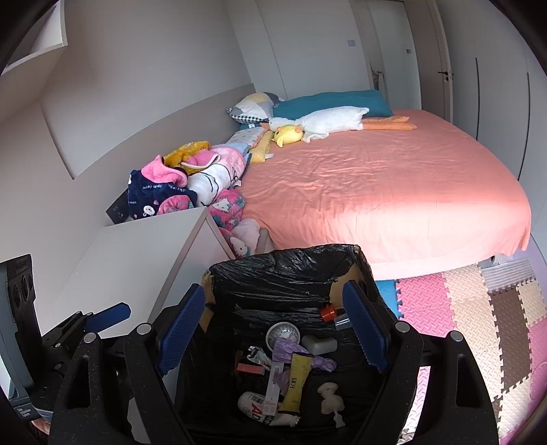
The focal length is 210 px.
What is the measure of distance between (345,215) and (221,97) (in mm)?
1477

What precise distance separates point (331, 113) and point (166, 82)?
1.103m

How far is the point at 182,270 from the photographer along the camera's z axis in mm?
349

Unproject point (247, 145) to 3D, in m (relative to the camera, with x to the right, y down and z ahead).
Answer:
(-0.173, -0.544, 1.260)

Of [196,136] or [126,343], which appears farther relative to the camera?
[196,136]

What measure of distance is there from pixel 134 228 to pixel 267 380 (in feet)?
1.646

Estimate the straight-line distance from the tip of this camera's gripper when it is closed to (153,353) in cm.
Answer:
8.2

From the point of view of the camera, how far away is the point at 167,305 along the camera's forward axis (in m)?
0.296

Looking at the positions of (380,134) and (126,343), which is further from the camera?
(380,134)

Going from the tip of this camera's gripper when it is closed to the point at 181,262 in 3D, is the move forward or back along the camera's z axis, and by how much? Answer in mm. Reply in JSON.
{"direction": "forward", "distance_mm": 219}

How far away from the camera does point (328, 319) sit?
1.482 ft

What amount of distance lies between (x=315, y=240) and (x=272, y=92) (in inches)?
94.87

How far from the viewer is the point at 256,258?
42.0cm

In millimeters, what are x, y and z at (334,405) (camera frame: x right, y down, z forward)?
(117, 339, 291)

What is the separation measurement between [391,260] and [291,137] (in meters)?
0.993

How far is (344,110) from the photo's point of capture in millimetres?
1254

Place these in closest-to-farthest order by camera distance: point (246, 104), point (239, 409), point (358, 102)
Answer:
point (239, 409), point (358, 102), point (246, 104)

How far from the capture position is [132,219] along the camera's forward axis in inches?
27.66

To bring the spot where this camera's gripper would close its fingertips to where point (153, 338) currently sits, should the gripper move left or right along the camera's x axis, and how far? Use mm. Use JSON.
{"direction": "left", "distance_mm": 54}

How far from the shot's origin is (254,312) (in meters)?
0.491

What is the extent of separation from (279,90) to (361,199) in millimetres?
2325

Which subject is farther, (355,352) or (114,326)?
(355,352)

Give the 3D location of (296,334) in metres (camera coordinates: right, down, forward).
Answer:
(0.052, 0.237, 0.438)

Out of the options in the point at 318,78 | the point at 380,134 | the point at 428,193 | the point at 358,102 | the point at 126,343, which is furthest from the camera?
the point at 318,78

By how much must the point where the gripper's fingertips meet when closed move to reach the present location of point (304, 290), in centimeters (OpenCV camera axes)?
(6.5, 9.5, 31.7)

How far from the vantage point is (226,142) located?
5.118ft

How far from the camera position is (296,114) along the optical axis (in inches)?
59.24
